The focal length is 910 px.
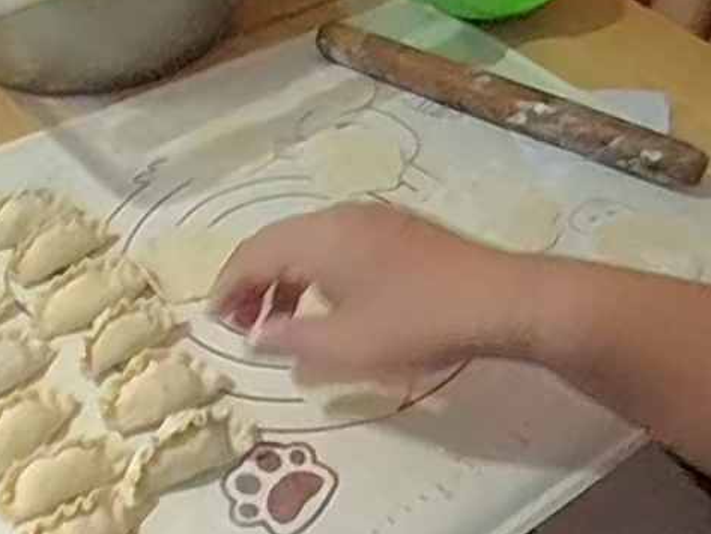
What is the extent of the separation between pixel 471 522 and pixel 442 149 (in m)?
0.278

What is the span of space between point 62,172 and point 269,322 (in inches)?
9.83

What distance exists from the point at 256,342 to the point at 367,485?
0.276 feet

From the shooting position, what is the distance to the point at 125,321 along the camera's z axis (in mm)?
458

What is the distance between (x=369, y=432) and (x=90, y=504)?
0.131 meters

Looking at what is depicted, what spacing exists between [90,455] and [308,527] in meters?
0.103

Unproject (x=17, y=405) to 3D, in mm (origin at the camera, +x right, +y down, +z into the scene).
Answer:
(-158, 64, 421)

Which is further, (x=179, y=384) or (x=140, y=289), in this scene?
(x=140, y=289)

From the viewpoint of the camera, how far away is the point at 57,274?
19.51 inches

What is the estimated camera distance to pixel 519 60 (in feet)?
2.253

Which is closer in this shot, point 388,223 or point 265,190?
point 388,223

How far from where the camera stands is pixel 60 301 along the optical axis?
47.2cm

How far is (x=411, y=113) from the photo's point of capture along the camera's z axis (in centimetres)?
63.2

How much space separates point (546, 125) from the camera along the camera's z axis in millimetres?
595

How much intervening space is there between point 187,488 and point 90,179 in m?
0.243

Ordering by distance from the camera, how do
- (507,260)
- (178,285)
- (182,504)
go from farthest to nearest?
1. (178,285)
2. (182,504)
3. (507,260)

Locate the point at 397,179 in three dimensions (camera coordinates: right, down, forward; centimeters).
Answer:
(2.7, -5.5, 58.4)

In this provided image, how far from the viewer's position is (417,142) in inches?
23.94

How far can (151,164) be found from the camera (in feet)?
1.933

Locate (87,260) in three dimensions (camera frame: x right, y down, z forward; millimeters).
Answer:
(-144, -3, 491)

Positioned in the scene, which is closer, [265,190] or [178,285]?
[178,285]

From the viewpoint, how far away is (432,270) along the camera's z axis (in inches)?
14.28

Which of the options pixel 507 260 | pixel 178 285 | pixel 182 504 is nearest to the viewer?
pixel 507 260
